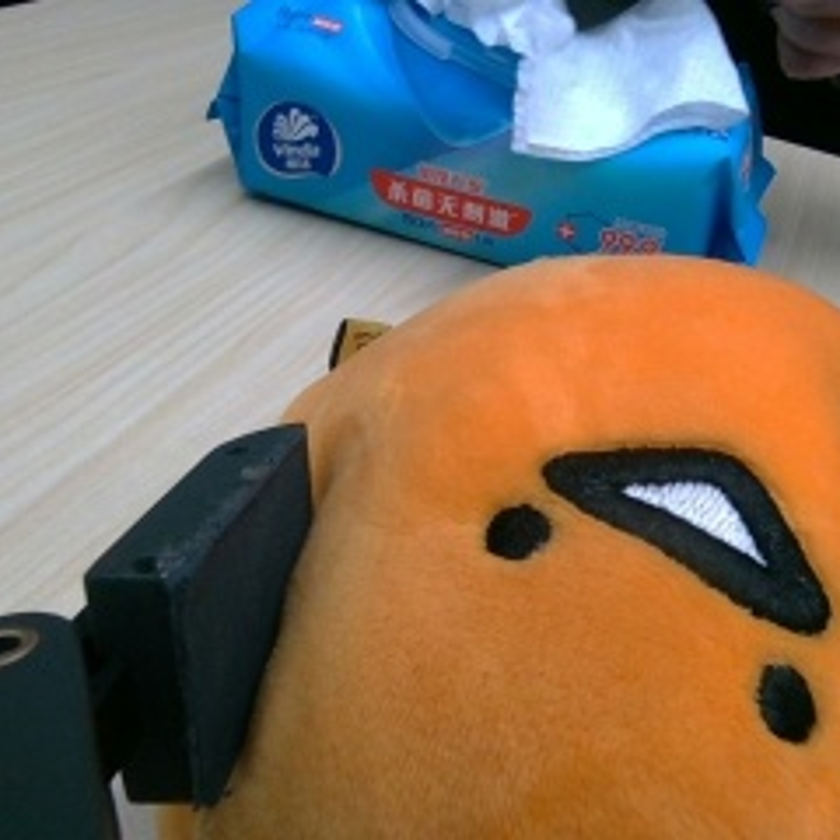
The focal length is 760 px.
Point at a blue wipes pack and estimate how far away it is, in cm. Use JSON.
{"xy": [362, 106], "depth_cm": 26.7}
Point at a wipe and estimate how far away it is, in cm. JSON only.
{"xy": [635, 78], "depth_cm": 25.5}
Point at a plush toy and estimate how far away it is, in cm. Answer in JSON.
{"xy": [596, 656], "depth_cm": 6.9}
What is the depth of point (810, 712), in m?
0.070
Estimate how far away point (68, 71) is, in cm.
38.4
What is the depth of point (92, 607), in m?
0.062
